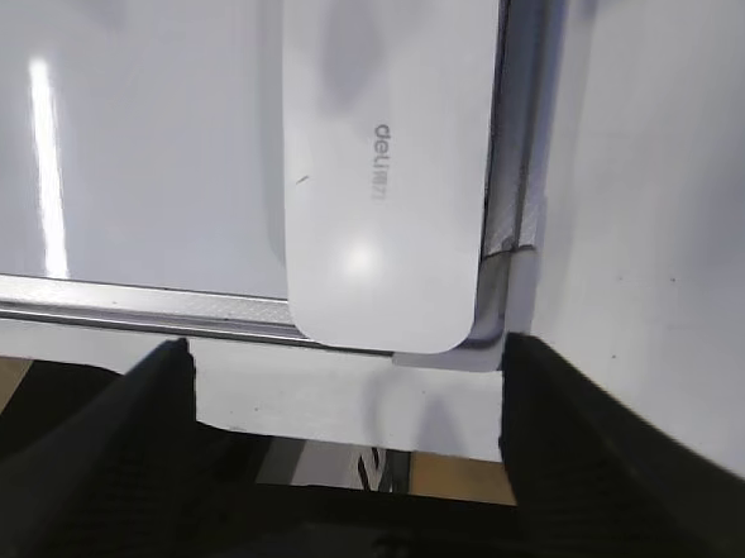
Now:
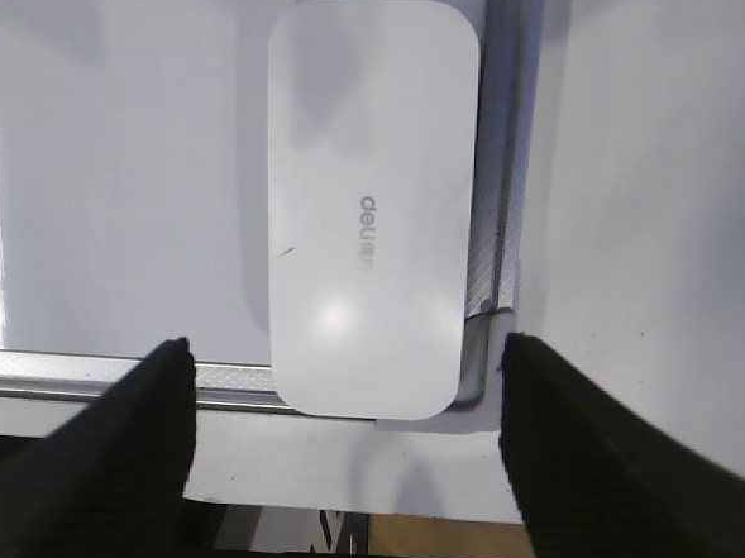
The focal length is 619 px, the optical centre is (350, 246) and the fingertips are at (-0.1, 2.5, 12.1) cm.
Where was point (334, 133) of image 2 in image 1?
[348, 60]
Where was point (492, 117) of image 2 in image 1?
[518, 44]
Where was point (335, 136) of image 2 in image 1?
[349, 63]
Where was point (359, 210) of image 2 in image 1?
[374, 138]
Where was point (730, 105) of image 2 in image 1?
out of view
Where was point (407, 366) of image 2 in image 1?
[422, 298]
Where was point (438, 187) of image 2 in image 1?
[454, 114]
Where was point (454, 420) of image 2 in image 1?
[472, 357]
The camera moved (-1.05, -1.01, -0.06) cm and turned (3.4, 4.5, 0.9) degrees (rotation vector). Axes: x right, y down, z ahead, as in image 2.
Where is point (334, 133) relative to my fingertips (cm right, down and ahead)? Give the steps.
In image 1: (348, 60)
Lens distortion: small
With the camera's turn undone = (348, 60) rotated by (-3.4, -4.5, -0.9) degrees = (297, 99)
Disparity in x = 297 - 334 = -37 px
Pixels from centre = 297 - 350 = -53 px
Depth = (focal length · move right - pixels from centre · move ahead) / disparity = (619 · (-1.05) - (-53) · (-0.06)) / (-37) = (-649.95 - 3.18) / (-37) = -653.13 / (-37) = 17.7 cm
Right of the camera = (x - centre x) · depth / focal length = (334 - 350) · 17.7 / 619 = -0.5 cm
Down from the camera = (y - centre y) · depth / focal length = (133 - 246) · 17.7 / 619 = -3.2 cm
From the fingertips = (right, down, depth) - fingertips = (-0.5, -3.2, 17.7) - (-0.1, 2.5, 12.1) = (-0.4, -5.7, 5.6) cm
Would closing now pinch that exact spot? no
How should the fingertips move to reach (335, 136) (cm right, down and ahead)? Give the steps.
In image 1: (349, 63)
Lens distortion: small
With the camera's turn undone = (349, 63) rotated by (-3.4, -4.5, -0.9) degrees = (298, 102)
Disparity in x = 298 - 335 = -37 px
Pixels from centre = 298 - 350 = -52 px
Depth = (focal length · move right - pixels from centre · move ahead) / disparity = (619 · (-1.05) - (-52) · (-0.06)) / (-37) = (-649.95 - 3.12) / (-37) = -653.07 / (-37) = 17.7 cm
Right of the camera = (x - centre x) · depth / focal length = (335 - 350) · 17.7 / 619 = -0.4 cm
Down from the camera = (y - centre y) · depth / focal length = (136 - 246) · 17.7 / 619 = -3.1 cm
From the fingertips = (right, down, depth) - fingertips = (-0.4, -3.1, 17.7) - (-0.1, 2.5, 12.1) = (-0.3, -5.6, 5.6) cm
Would closing now pinch that exact spot? no
